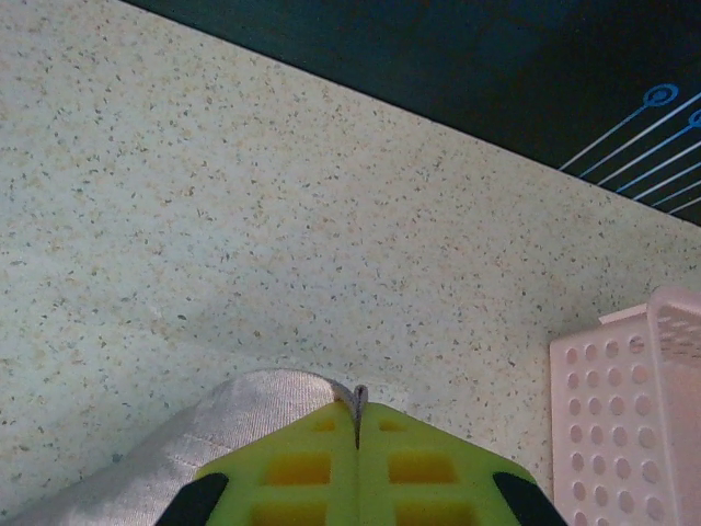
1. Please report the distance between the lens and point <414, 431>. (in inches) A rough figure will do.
3 in
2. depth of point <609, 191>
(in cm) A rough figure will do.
35 cm
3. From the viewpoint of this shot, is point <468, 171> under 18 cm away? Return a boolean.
false
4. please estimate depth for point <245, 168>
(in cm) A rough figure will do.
26 cm
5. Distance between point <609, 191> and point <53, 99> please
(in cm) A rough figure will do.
39 cm
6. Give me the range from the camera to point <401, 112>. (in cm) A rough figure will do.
31 cm
